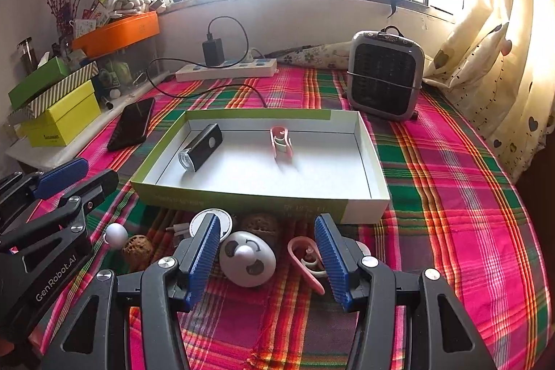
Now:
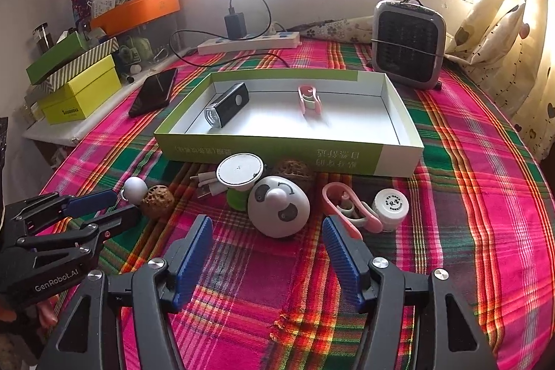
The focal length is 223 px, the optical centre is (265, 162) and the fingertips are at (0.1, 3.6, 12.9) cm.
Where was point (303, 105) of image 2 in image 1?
[275, 149]
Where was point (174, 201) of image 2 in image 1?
[153, 250]
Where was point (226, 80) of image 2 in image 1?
[200, 119]
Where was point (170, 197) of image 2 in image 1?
[149, 246]
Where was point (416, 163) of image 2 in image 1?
[384, 208]
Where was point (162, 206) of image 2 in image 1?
[142, 256]
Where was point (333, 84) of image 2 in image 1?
[306, 123]
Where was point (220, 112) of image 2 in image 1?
[193, 157]
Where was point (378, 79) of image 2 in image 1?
[351, 118]
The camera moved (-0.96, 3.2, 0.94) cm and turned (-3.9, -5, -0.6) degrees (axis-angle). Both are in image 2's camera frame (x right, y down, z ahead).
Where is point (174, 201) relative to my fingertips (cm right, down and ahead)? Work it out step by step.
In image 1: (153, 250)
Lens distortion: too large to triangulate
Depth ≈ 18.1 cm
Right of the camera ≈ -7.9 cm
Down from the camera ≈ 3.4 cm
From the fingertips = (right, down, depth) − fingertips = (-7.9, 3.4, 18.1) − (0.1, 3.6, 12.9) = (-8.0, -0.2, 5.2) cm
Would the fingertips close on that exact spot? no
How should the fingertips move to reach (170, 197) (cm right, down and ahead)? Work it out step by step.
In image 1: (149, 246)
Lens distortion: too large to triangulate
Depth ≈ 16.7 cm
Right of the camera ≈ -7.6 cm
Down from the camera ≈ 2.8 cm
From the fingertips = (right, down, depth) − fingertips = (-7.6, 2.8, 16.7) − (0.1, 3.6, 12.9) = (-7.7, -0.8, 3.8) cm
Would the fingertips close on that exact spot? no
